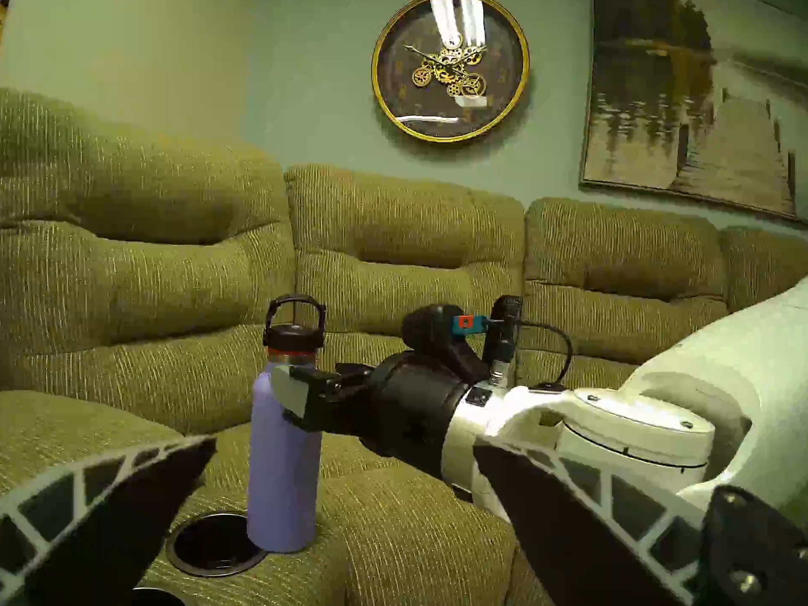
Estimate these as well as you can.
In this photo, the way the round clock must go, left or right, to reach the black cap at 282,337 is left.
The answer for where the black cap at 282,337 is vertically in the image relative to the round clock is down.
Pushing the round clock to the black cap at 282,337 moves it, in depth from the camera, closer
